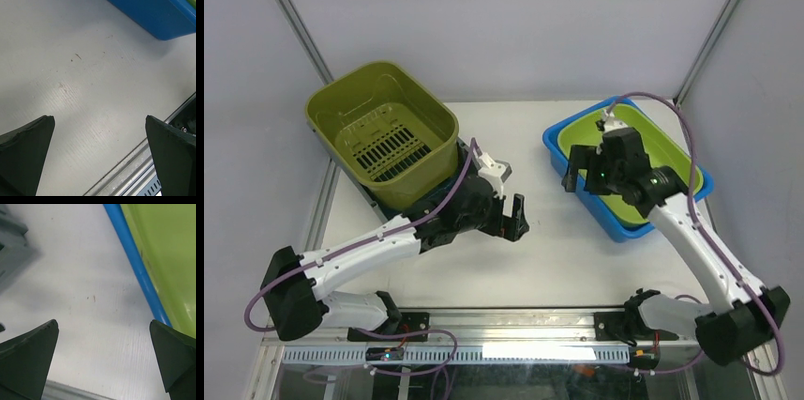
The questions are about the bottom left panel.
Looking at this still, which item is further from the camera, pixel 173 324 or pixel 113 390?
pixel 113 390

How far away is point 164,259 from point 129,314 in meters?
0.133

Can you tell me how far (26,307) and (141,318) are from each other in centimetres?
29.8

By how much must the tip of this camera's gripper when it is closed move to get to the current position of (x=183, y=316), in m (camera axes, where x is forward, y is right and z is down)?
(0.121, 0.145, 0.007)

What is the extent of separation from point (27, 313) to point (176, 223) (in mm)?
398

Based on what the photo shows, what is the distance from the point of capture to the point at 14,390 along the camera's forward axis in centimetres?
8.0

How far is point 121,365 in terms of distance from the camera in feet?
1.183

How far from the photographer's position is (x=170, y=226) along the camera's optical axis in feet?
0.878

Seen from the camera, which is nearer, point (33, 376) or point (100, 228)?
point (33, 376)

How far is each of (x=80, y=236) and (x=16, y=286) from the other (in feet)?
0.720

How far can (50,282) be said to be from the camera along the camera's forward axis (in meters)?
0.399

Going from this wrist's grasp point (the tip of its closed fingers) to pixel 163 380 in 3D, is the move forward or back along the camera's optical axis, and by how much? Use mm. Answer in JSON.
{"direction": "back", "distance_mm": 37}

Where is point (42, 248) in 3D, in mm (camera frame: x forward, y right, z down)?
(398, -136, -132)

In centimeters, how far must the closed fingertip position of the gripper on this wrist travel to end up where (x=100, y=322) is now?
22.0

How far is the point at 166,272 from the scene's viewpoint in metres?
0.276

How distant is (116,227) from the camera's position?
21.3cm

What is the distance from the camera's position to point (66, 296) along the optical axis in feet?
1.275

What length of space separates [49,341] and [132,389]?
31.0 centimetres

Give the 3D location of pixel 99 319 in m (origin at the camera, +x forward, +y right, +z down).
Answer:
(0.367, 0.005, 0.040)

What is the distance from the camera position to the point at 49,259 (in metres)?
0.395

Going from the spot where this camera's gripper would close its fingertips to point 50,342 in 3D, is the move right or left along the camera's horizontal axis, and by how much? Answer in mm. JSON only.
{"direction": "left", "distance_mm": 44}

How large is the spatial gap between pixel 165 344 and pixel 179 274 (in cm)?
20.2

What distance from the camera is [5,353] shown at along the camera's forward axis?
75mm

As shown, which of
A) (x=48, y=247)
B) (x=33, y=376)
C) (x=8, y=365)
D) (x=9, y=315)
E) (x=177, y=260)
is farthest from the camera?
(x=9, y=315)

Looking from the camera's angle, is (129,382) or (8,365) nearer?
(8,365)

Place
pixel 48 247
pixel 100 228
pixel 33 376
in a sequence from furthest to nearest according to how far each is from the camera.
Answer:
pixel 48 247, pixel 100 228, pixel 33 376

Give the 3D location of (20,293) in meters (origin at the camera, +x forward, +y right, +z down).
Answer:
(0.431, -0.206, -0.022)
